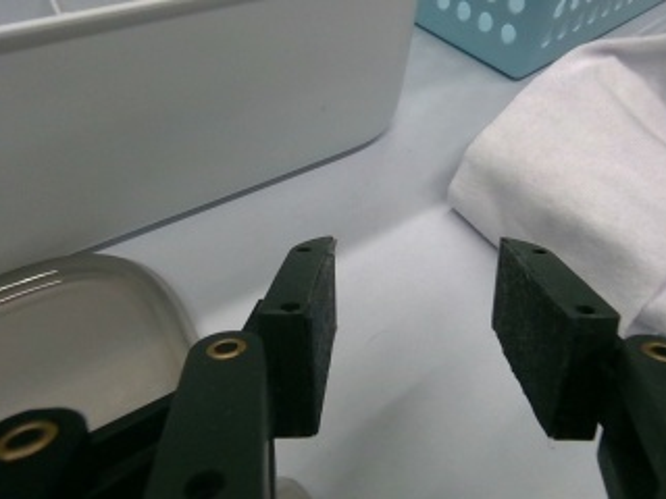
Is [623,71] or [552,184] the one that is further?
[623,71]

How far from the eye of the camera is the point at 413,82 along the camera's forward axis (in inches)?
9.27

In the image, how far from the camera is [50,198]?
0.461ft

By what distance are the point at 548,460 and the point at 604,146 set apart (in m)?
0.110

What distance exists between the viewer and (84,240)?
0.159m

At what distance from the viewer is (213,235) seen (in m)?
0.172

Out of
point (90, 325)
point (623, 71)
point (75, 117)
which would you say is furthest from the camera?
point (623, 71)

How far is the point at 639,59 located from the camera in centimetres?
17.0

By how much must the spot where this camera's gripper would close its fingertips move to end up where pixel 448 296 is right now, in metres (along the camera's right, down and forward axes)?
(0.021, 0.009, 0.045)

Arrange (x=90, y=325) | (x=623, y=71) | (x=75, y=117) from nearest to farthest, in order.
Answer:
(x=75, y=117) → (x=90, y=325) → (x=623, y=71)

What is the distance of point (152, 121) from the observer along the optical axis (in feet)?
0.452

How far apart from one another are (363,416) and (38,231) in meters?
0.115

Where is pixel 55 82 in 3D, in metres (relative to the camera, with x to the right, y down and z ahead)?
(-0.067, -0.041, 0.116)

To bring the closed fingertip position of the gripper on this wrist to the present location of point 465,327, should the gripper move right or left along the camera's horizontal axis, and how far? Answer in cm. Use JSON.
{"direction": "right", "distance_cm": 2.5}

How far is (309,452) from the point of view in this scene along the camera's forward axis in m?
0.127

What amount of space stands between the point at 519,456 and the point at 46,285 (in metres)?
0.156

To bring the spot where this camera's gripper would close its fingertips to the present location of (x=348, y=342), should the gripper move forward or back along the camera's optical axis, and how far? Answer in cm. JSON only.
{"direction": "forward", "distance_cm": 3.5}

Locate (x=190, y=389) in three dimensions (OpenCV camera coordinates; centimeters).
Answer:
(-1.9, 1.9, 6.3)

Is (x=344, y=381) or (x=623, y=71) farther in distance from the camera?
(x=623, y=71)

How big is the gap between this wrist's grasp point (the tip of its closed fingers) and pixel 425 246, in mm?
61

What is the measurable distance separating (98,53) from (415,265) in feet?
0.376

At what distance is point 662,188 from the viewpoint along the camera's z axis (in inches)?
5.78

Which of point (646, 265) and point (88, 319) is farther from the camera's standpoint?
point (88, 319)

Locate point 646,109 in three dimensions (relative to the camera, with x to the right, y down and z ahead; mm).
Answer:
(125, -56, 168)

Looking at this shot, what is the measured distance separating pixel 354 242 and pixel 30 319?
0.107 metres

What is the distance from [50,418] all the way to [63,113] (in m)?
0.090

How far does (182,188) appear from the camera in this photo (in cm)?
16.3
